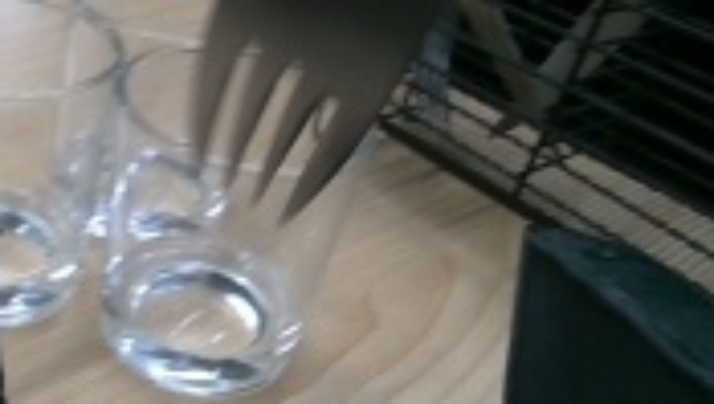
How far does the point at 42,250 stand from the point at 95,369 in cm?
4.0

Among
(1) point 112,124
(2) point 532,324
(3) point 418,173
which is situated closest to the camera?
(2) point 532,324

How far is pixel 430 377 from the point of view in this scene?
0.303 meters

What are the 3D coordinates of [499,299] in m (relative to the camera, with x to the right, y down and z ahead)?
(0.052, 0.038, 0.353)

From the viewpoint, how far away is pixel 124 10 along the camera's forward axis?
32.1 centimetres

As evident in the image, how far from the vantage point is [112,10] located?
12.38 inches

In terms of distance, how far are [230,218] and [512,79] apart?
0.205 m

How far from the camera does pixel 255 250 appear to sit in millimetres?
237

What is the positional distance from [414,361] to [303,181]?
0.103m

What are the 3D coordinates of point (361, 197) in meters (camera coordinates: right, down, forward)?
(0.000, -0.002, 0.391)

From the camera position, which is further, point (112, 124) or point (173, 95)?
point (173, 95)

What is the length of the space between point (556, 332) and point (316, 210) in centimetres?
14.8

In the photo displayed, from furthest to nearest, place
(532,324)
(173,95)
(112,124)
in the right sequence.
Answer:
(173,95)
(112,124)
(532,324)

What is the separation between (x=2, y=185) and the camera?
233 millimetres

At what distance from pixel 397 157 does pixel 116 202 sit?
0.674ft

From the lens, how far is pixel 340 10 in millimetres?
223

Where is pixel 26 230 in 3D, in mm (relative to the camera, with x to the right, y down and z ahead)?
(-97, 8, 247)

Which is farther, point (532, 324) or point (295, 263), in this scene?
point (295, 263)

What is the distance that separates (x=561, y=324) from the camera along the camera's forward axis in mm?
96

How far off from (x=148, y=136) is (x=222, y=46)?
35mm

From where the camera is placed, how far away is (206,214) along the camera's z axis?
0.753 ft

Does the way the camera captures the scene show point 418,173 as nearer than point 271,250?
No

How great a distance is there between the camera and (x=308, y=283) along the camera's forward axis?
261 mm
